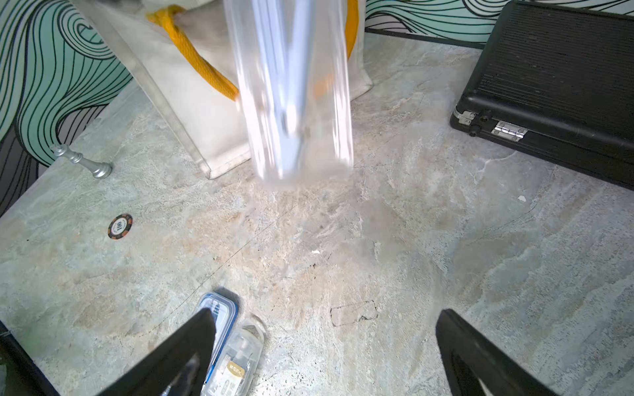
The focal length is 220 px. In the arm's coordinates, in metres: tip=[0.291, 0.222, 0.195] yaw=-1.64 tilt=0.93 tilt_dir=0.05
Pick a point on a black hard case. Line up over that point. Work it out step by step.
Black hard case: pixel (551, 81)
Spot straight below the gripper: (347, 318)
Offset right in the image ≈ 0.262 m
Offset up in the image ≈ 0.245 m
Image right, in the arm's axes = (cos(yaw), sin(yaw)) = (cos(-1.64), sin(-1.64)) = (-0.069, -0.998)
Image up, in the arm's axes = (-sin(yaw), cos(yaw)) = (0.998, -0.069)
Move = offset right × image right + offset up × image up = 0.262 × (-0.069, -0.998) + 0.245 × (0.998, -0.069) = (0.226, -0.278) m
New position = tip + move = (0.291, 0.222) + (0.226, -0.278) = (0.517, -0.056) m
Distance to move = √(0.226² + (-0.278)²) = 0.358 m
Lined up before moving (within 0.02 m)? 0.358 ≥ 0.02, so no
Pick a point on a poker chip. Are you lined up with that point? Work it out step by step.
Poker chip: pixel (120, 227)
Spot straight below the gripper: (347, 318)
Offset right in the image ≈ -0.369 m
Offset up in the image ≈ 0.118 m
Image right, in the arm's axes = (cos(yaw), sin(yaw)) = (cos(-1.64), sin(-1.64)) = (-0.069, -0.998)
Image up, in the arm's axes = (-sin(yaw), cos(yaw)) = (0.998, -0.069)
Move = offset right × image right + offset up × image up = -0.369 × (-0.069, -0.998) + 0.118 × (0.998, -0.069) = (0.143, 0.360) m
New position = tip + move = (0.291, 0.222) + (0.143, 0.360) = (0.434, 0.582) m
Distance to move = √(0.143² + 0.360²) = 0.387 m
Lined up (within 0.02 m)? 0.387 ≥ 0.02, so no
